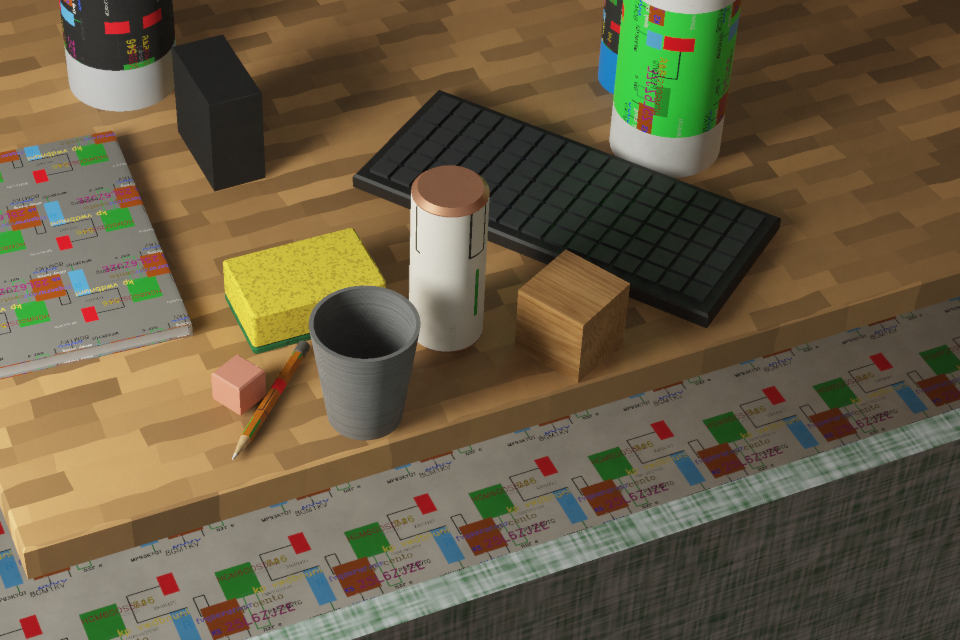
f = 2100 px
Depth reading at the keyboard located at 582,205? Tell me briefly.
1.59 m from the camera.
Depth estimate for the sponge located at 293,285, please. Answer in a sentence.
The depth is 1.48 m.
Quick check: how far is the sponge located at 293,285 from the block located at 571,315? Answer in a sentence.
It's about 0.20 m.
So how far is the keyboard located at 582,205 from the pencil located at 272,396? Tell me briefly.
Roughly 0.30 m.
Guess how far the pencil located at 272,396 is from the lens. Answer in a sentence.
Its depth is about 1.44 m.
What distance is the block located at 571,315 from the camera at? Answer in a sentence.
I'd say 1.44 m.
